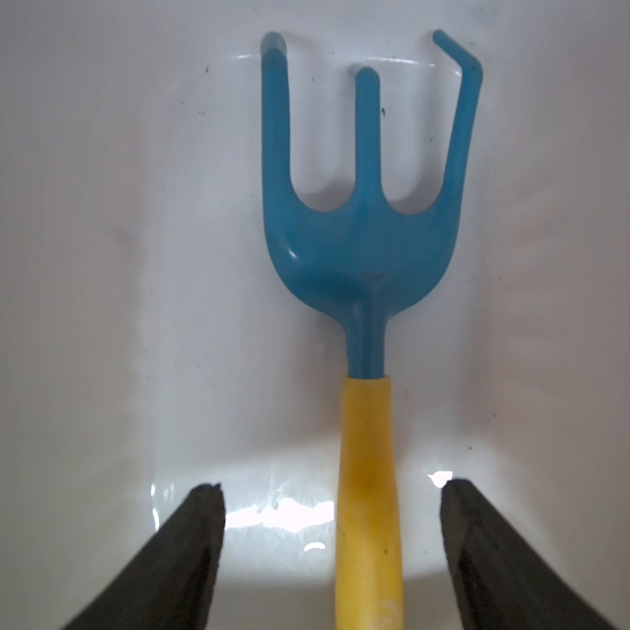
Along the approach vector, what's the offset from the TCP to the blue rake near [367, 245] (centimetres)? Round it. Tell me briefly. About 5 centimetres.
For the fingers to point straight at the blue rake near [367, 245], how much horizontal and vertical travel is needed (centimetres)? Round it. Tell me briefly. Roughly 1 centimetre right and 5 centimetres up.
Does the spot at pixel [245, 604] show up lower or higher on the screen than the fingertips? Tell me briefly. In the shot, the spot at pixel [245, 604] appears lower than the fingertips.
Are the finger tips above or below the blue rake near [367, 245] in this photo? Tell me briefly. The finger tips appear below the blue rake near [367, 245] in the photo.
